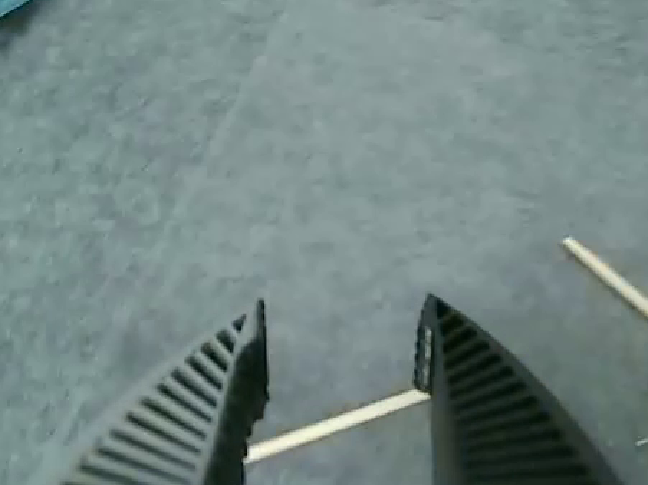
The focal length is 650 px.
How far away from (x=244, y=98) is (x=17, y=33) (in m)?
0.144

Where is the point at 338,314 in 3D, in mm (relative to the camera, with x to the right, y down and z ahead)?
(7, 34, 305)

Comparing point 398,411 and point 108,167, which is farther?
point 108,167

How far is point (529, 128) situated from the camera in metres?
0.351

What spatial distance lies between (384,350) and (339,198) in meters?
0.082

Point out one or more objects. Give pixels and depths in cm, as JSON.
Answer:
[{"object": "single wooden chopstick", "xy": [336, 422], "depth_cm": 28.5}]

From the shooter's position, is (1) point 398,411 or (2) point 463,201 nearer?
(1) point 398,411

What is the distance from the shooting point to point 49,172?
0.337 m

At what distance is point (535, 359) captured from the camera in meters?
0.297

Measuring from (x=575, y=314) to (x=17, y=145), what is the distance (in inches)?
11.64

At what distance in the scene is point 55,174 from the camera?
0.336 metres

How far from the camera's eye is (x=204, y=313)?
0.305 m

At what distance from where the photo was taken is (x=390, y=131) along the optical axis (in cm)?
35.0

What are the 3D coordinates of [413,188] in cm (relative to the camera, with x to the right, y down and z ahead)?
(4.6, -2.8, 33.4)

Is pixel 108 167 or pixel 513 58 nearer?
pixel 108 167

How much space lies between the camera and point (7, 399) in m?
0.287

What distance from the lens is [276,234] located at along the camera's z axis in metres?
0.322

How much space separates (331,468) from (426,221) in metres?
0.126
